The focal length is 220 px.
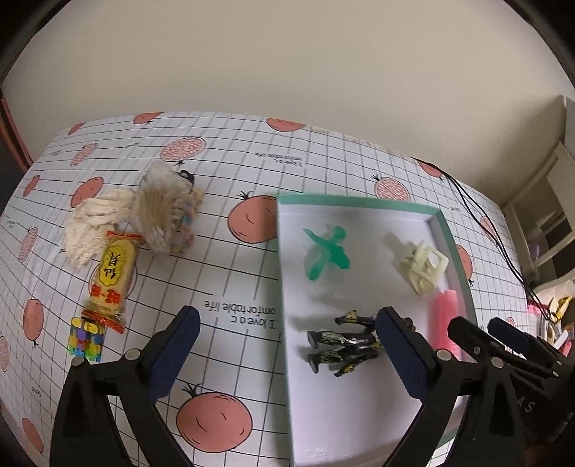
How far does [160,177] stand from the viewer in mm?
190

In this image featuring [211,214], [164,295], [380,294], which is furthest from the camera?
[211,214]

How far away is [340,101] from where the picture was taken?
0.350 meters

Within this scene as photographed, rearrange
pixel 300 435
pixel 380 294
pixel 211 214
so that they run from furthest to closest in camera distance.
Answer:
pixel 211 214 > pixel 380 294 > pixel 300 435

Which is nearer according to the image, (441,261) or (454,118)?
(441,261)

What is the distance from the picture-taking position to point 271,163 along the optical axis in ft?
0.953

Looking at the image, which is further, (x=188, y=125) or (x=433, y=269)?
(x=188, y=125)

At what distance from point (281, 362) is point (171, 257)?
15.1cm

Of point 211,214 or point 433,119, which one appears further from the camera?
point 433,119

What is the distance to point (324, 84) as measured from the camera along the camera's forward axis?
0.325 m

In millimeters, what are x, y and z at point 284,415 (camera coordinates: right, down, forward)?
(-1, 149, 153)

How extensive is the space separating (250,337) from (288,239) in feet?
0.349

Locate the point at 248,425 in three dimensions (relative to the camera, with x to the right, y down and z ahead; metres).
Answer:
(-0.033, 0.156, 0.144)

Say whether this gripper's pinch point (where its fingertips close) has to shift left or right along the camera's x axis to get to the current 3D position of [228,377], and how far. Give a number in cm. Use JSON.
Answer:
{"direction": "left", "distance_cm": 5.1}

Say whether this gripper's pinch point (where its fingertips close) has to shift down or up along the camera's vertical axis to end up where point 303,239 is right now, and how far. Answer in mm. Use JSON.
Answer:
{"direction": "up", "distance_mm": 42}

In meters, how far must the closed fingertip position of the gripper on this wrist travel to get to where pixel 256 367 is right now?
0.087

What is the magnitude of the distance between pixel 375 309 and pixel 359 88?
1.251 feet

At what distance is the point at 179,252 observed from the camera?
0.214 meters

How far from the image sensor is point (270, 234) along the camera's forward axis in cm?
23.7

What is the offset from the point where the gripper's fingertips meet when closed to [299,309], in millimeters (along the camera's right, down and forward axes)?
(12, 24, 69)

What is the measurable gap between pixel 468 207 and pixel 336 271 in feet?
1.065

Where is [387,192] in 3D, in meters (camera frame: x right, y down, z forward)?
(0.149, -0.080, 0.295)

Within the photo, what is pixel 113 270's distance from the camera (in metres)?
0.166

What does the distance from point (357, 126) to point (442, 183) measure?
0.205 meters

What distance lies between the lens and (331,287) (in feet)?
0.700

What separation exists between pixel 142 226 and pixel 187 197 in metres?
0.058

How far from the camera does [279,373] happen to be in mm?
172
